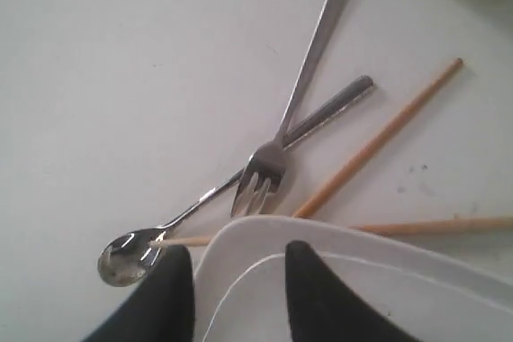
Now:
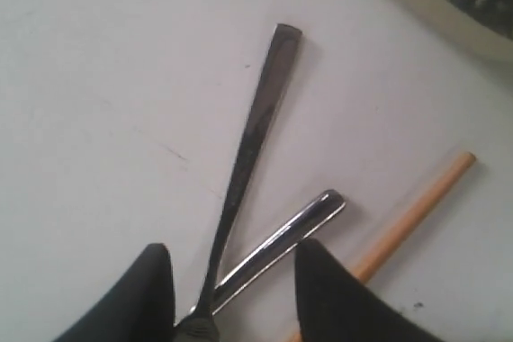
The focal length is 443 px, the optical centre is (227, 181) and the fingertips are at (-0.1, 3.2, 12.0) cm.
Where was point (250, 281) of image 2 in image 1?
[310, 132]
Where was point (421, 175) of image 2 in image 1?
[426, 73]
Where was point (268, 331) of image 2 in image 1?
[316, 174]
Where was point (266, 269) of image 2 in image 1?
[321, 125]
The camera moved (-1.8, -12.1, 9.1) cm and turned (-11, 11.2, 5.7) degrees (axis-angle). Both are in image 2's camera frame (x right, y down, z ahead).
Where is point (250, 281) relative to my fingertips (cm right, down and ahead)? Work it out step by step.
Match in image 1: (310, 132)
Lens distortion: small
Without the rotation = (310, 132) rotated by (11, -11.2, -5.7) degrees = (214, 40)
Disparity in y = 40 - 281 = -241 px
Pixels from centre = 40 - 181 = -141 px
Depth = (focal length * move down - pixels from centre * move ahead) / disparity = (443 * (-12.1) - (-141) * 9.1) / (-241) = (-5360.3 - (-1283.1)) / (-241) = -4077.2 / (-241) = 16.9 cm
Right of the camera = (x - centre x) * depth / focal length = (250 - 227) * 16.9 / 443 = 0.9 cm
Down from the camera = (y - centre y) * depth / focal length = (281 - 181) * 16.9 / 443 = 3.8 cm
Offset = (right, down, depth) - fingertips = (0.9, 3.8, 16.9) - (-0.1, 3.2, 12.0) = (1.0, 0.6, 4.9) cm
Between the fingers? no
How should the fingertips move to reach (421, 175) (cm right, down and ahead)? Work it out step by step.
Match in image 1: (426, 73)
Lens distortion: small
Without the rotation = (426, 73) rotated by (11, -11.2, -5.7) degrees = (323, -28)
Disparity in y = -28 - 175 = -203 px
Pixels from centre = -28 - 181 = -209 px
Depth = (focal length * move down - pixels from centre * move ahead) / disparity = (443 * (-12.1) - (-209) * 9.1) / (-203) = (-5360.3 - (-1901.9)) / (-203) = -3458.4 / (-203) = 17.0 cm
Right of the camera = (x - centre x) * depth / focal length = (421 - 227) * 17.0 / 443 = 7.4 cm
Down from the camera = (y - centre y) * depth / focal length = (175 - 181) * 17.0 / 443 = -0.2 cm
Offset = (right, down, depth) - fingertips = (7.4, -0.2, 17.0) - (-0.1, 3.2, 12.0) = (7.5, -3.4, 5.0) cm
Between the fingers? no
